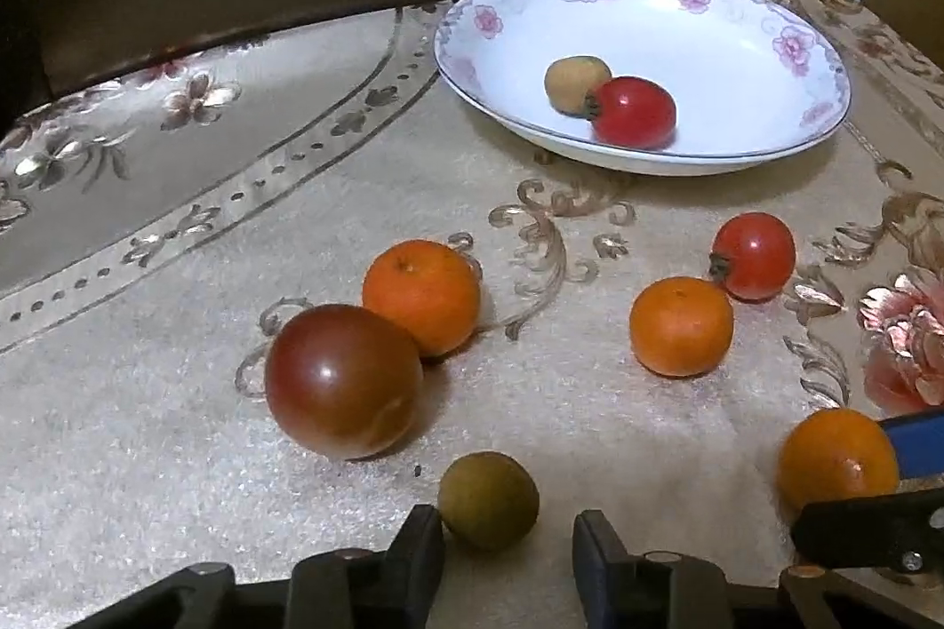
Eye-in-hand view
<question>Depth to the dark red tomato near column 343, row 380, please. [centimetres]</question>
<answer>Roughly 15.4 centimetres.</answer>
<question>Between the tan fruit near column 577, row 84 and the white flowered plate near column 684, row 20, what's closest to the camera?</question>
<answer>The tan fruit.</answer>
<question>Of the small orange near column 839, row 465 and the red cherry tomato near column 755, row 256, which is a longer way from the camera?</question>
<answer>The red cherry tomato.</answer>
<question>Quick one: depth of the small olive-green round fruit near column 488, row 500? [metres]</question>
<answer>Roughly 0.150 metres.</answer>
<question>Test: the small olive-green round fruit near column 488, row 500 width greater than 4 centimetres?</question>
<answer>No.</answer>
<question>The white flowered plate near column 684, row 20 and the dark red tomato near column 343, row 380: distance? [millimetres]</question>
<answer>Roughly 267 millimetres.</answer>
